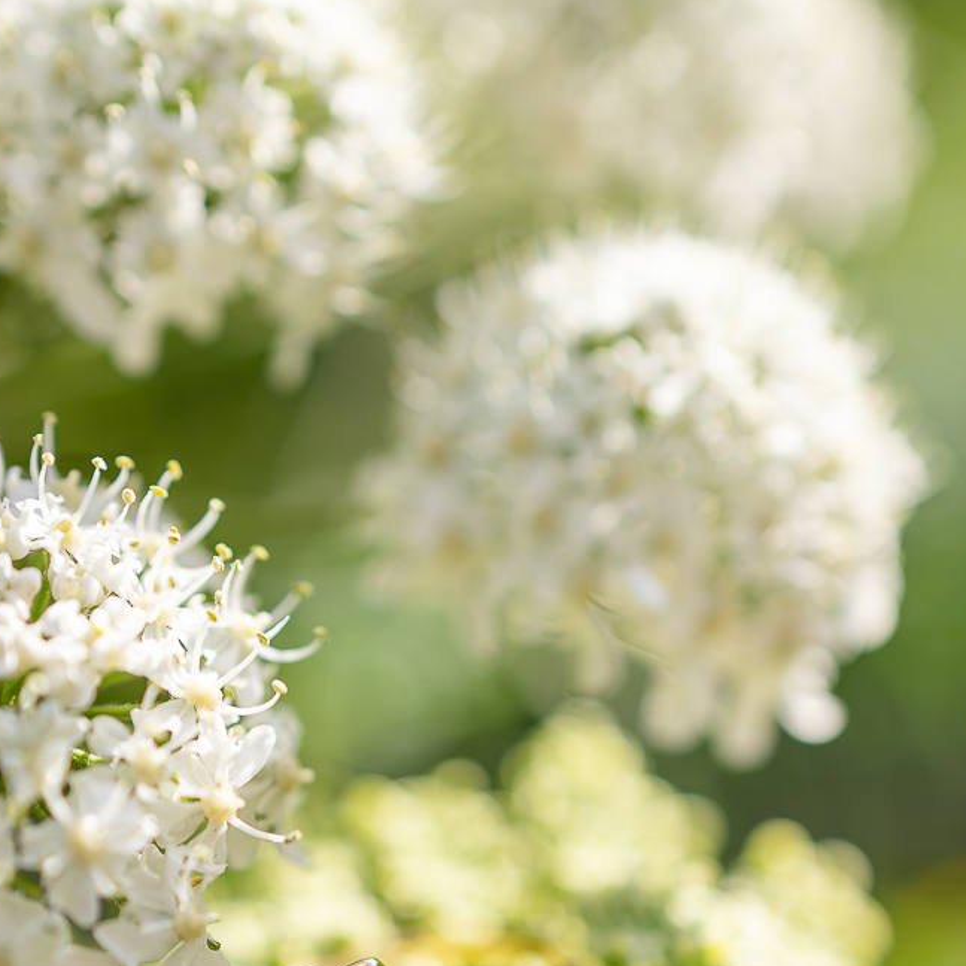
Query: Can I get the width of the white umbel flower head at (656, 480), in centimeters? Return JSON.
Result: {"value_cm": 3.4}
